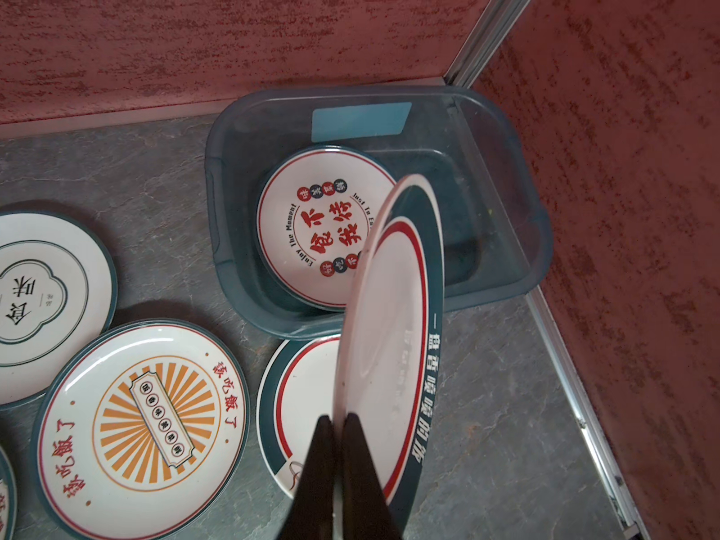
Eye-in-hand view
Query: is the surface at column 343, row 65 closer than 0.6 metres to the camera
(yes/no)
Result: Yes
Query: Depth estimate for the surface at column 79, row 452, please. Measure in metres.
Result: Roughly 0.25 metres.
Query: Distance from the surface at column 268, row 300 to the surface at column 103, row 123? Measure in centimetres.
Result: 30 centimetres or so.
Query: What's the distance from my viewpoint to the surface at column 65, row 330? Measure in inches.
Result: Roughly 11 inches from the viewpoint.
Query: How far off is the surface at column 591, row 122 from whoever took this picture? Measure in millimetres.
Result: It's 392 millimetres away.
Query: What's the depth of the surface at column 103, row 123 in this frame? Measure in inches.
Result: It's about 14 inches away.
